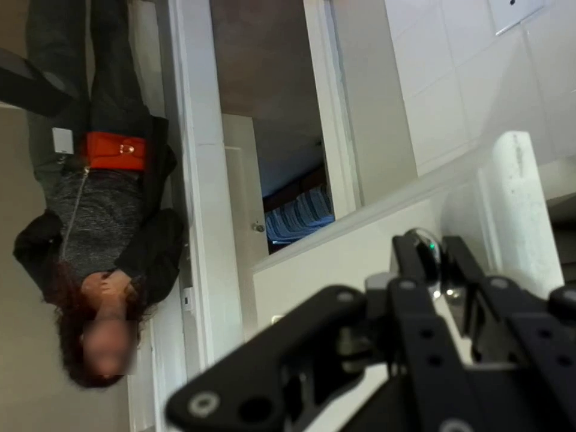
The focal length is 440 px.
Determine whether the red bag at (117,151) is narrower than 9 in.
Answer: yep
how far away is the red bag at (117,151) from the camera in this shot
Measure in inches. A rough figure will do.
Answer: About 60 in.
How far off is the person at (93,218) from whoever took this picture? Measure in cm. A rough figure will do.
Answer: Roughly 149 cm from the viewpoint.
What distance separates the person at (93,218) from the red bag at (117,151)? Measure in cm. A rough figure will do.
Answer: 24 cm
